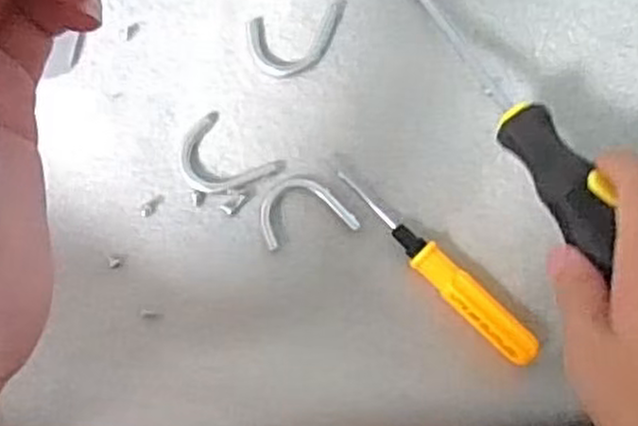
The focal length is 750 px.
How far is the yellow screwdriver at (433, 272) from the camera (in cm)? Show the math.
Edges: (337, 174), (533, 359)
True size parallel to the image plane ≈ 12.3 cm
Size in the image = √((533 - 337)² + (359 - 174)²) = 270 px
Distance = focal length · true size / size in the image = 750 · 12.3 / 270 = 34.2 cm
